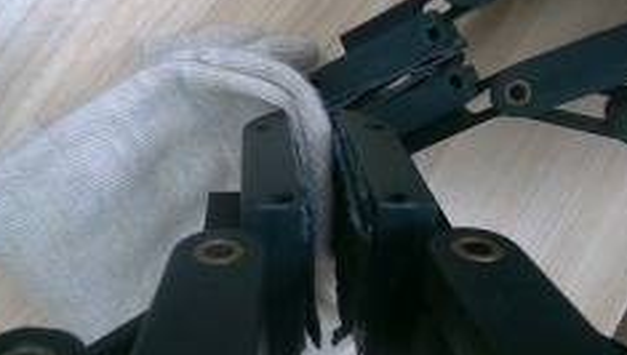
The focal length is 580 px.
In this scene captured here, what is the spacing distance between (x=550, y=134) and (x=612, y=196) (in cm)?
3.1

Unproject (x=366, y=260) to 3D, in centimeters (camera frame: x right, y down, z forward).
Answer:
(0.7, 1.2, 8.3)

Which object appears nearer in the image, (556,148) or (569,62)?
(569,62)

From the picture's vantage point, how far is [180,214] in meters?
0.132

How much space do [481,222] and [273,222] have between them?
109 millimetres

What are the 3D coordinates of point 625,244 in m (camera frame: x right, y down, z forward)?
(0.100, 0.021, 0.193)

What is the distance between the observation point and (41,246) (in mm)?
122

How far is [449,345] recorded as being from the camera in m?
0.076

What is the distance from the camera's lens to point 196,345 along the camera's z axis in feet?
0.194

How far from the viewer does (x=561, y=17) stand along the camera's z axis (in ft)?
0.604

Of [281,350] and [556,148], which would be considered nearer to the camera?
[281,350]

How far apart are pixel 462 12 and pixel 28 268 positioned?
0.106 meters

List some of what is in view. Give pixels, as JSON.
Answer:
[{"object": "sock", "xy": [108, 212]}]

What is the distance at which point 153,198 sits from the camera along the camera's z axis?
12.6cm

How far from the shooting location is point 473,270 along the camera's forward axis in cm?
7.2

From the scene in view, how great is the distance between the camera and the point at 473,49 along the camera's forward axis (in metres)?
0.174

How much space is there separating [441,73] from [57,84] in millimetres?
89

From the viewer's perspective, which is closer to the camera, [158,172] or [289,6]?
[158,172]
